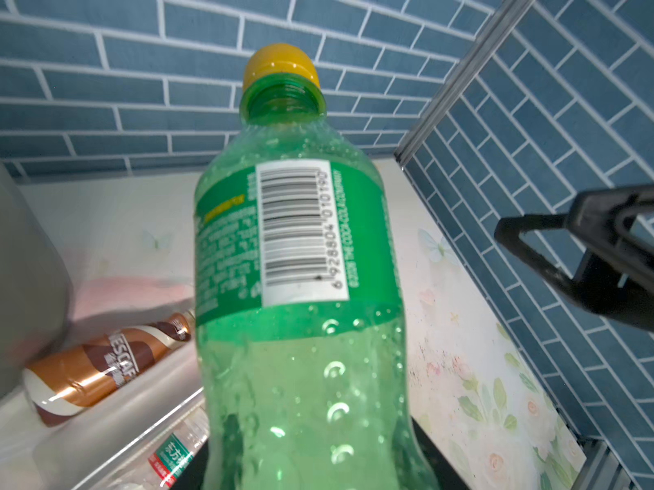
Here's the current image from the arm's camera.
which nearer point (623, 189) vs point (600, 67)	point (623, 189)
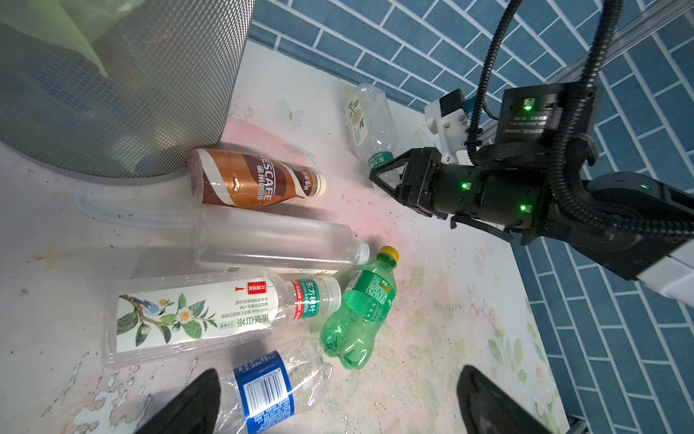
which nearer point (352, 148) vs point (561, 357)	point (352, 148)
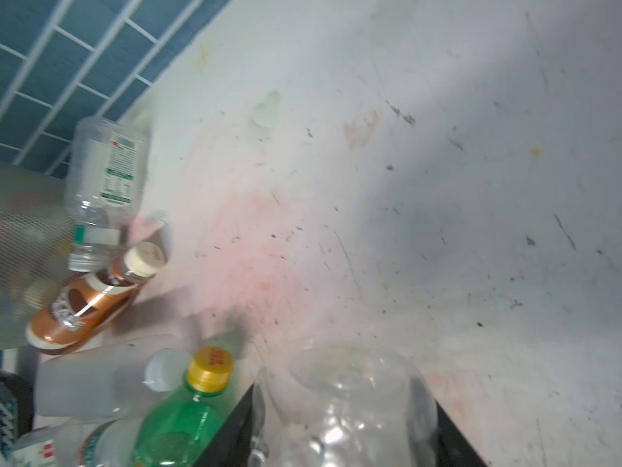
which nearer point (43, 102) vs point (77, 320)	point (77, 320)
